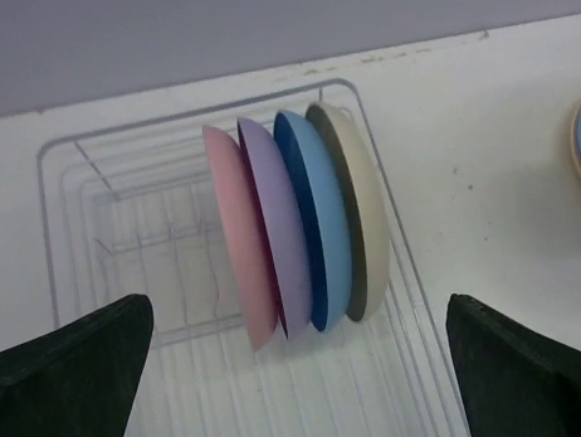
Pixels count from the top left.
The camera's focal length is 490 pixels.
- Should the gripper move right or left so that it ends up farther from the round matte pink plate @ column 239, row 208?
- Right
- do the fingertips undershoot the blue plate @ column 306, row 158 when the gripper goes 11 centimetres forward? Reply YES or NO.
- YES
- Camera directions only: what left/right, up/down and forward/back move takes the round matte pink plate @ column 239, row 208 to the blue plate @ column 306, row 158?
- Right: 4.6 centimetres, up: 3.6 centimetres and forward: 0.8 centimetres
